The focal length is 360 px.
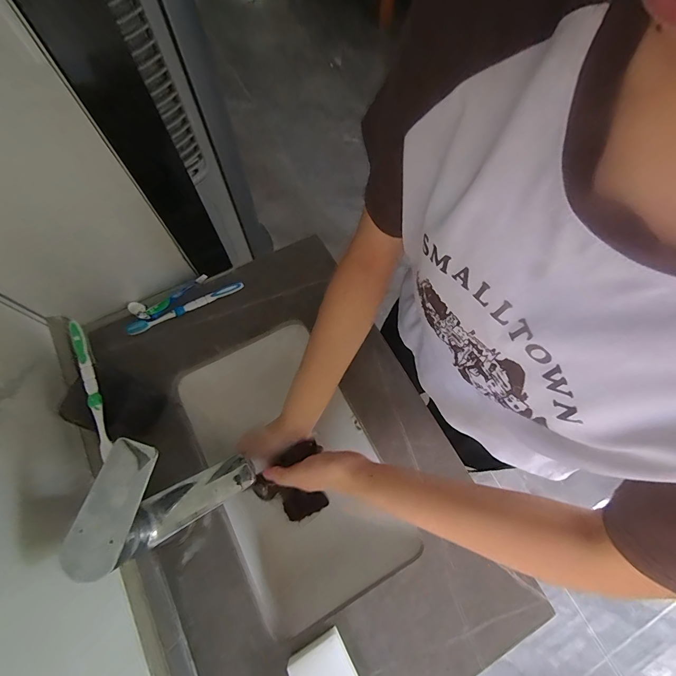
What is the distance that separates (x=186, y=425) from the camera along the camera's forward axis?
1.627 feet

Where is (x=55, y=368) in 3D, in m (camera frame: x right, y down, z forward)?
(-0.336, 0.037, 0.425)

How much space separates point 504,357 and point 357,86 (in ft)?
7.638

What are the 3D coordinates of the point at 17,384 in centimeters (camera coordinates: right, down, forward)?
(-33.2, 4.8, 36.8)

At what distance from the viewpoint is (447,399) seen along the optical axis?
45.1 cm

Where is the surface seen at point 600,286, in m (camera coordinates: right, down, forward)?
(0.141, -0.028, 0.192)

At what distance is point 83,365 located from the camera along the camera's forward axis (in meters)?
0.401

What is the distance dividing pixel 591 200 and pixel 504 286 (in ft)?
0.240

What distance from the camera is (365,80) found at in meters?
2.044

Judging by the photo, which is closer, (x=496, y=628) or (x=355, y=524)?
(x=496, y=628)

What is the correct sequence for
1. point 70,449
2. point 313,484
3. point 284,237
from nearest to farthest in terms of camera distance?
point 313,484 → point 70,449 → point 284,237

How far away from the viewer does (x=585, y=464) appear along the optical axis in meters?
0.256

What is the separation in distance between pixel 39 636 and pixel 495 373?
1.635 feet

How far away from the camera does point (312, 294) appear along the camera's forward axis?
0.558 meters

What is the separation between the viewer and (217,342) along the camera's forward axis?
1.740ft

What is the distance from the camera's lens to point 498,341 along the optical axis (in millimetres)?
254

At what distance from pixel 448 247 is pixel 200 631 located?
1.567 feet

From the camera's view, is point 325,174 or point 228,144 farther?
point 325,174

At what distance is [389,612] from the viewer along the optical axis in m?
0.413

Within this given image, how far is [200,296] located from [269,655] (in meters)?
0.462

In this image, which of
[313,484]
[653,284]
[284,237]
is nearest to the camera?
[653,284]

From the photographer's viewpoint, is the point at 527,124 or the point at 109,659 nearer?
the point at 527,124

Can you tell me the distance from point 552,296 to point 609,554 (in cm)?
18.5
